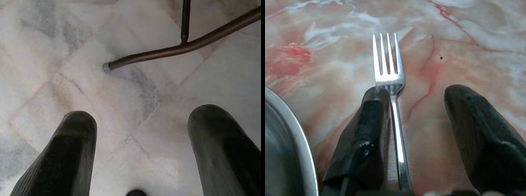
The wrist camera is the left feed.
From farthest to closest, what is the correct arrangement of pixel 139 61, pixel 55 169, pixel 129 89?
pixel 129 89 → pixel 139 61 → pixel 55 169

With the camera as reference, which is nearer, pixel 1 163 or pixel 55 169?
pixel 55 169

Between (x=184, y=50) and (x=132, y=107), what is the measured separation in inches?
8.48

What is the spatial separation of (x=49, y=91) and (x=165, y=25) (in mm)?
381

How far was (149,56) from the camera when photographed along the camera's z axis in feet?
1.95

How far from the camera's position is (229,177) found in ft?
0.22

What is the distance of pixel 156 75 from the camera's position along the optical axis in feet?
2.29

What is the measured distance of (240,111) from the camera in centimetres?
67.0

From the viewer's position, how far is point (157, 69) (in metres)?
0.70

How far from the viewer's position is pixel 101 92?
0.69 metres

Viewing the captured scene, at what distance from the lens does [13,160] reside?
0.64 metres

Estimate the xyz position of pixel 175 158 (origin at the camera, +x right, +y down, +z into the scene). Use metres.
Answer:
(0.117, 0.158, 0.641)

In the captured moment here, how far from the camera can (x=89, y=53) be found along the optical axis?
2.353 feet

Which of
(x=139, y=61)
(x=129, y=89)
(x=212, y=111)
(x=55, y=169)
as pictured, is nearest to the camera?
(x=55, y=169)

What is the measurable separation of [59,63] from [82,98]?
121mm

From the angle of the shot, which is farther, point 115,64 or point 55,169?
point 115,64

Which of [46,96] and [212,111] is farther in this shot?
[46,96]

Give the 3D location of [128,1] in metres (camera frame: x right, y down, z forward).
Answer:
(-0.006, -0.291, 0.762)

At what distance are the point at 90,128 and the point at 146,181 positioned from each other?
0.57 metres

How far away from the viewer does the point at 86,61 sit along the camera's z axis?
710mm

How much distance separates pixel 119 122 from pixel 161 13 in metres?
0.35

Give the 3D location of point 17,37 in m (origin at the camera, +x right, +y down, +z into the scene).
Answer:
(-0.329, -0.176, 0.730)

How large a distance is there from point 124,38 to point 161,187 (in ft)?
1.39
